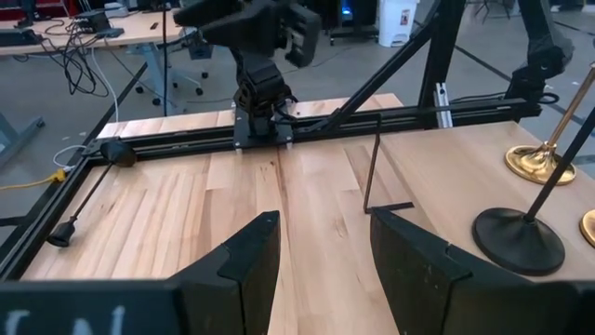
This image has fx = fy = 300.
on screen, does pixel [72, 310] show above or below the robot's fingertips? Below
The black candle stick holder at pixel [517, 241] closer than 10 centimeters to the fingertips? No
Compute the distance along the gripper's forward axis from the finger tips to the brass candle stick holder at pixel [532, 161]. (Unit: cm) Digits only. 22.2
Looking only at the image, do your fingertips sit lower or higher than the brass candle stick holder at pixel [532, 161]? Lower
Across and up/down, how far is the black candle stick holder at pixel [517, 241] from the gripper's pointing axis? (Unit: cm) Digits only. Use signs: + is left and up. [-16.9, -8.4]
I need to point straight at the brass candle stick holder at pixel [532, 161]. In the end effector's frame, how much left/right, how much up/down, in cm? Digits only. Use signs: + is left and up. [-24.9, -4.9]
